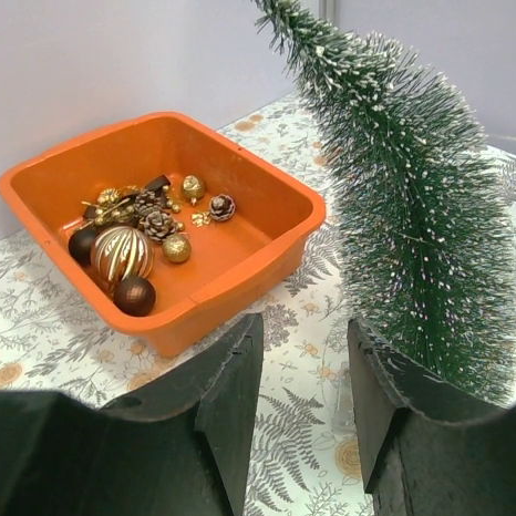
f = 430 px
The gold striped ball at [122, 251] vs the orange tray at [223, 257]: which one is larger in actual size? Answer: The orange tray.
So in this shot, is the gold striped ball right or left of the orange tray at [223, 257]? Answer: Left.
